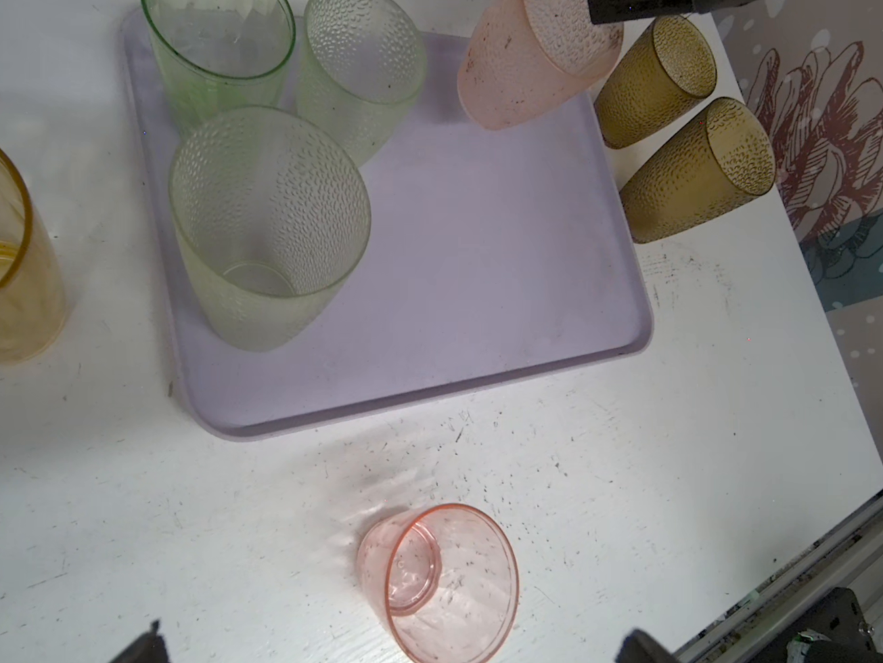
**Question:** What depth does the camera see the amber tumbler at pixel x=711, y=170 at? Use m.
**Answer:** 0.333

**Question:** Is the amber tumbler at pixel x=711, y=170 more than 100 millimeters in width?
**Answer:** no

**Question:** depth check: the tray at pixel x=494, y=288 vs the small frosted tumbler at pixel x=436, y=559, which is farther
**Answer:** tray

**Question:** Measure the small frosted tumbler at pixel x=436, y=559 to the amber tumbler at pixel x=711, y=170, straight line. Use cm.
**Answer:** 32.7

